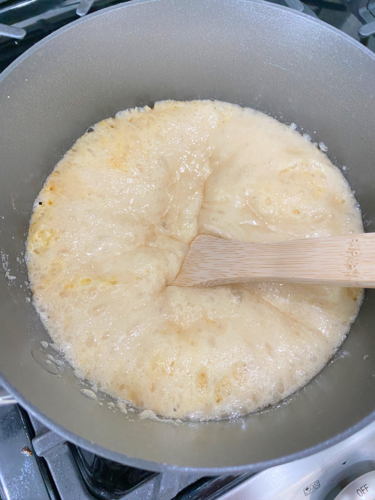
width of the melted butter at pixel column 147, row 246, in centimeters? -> around 20.5 centimeters
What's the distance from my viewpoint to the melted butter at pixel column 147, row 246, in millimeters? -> around 336 millimeters
